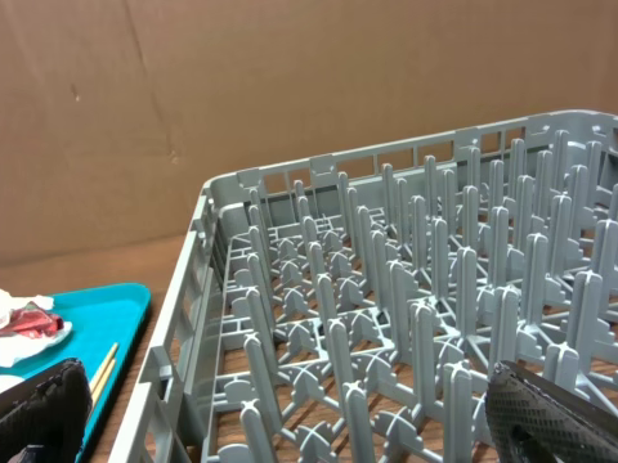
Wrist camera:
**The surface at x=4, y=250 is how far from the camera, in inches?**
24.9 in.

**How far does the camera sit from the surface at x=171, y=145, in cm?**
Roughly 57.6 cm.

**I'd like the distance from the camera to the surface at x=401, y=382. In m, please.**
Roughly 0.315 m.

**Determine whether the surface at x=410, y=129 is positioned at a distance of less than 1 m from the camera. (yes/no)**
Yes

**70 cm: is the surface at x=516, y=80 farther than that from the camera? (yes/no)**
No

